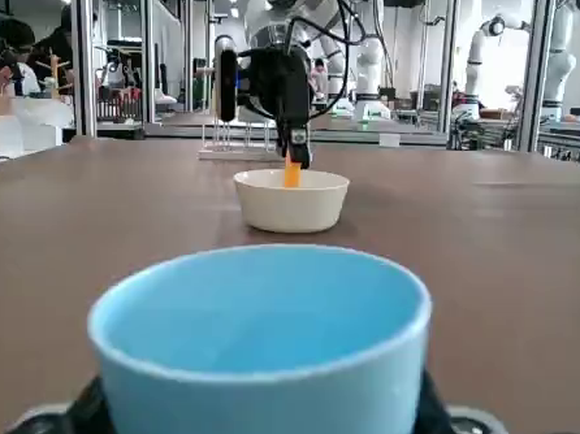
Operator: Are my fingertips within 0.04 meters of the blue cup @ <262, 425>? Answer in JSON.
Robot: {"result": false}
